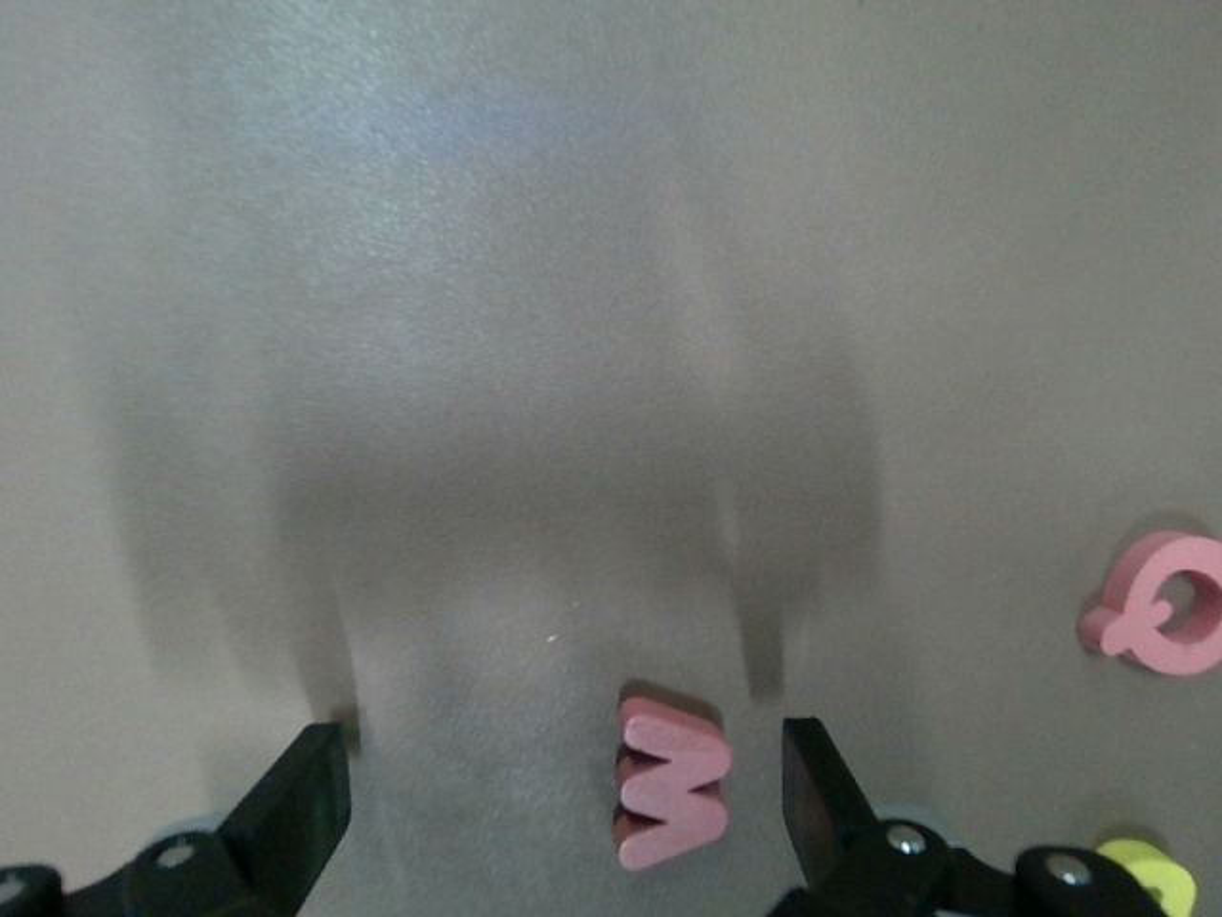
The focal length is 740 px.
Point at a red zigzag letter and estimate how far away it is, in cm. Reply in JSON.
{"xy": [676, 812], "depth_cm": 15.8}
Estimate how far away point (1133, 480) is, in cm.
17.0
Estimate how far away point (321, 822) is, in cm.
13.5
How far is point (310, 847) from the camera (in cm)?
13.0
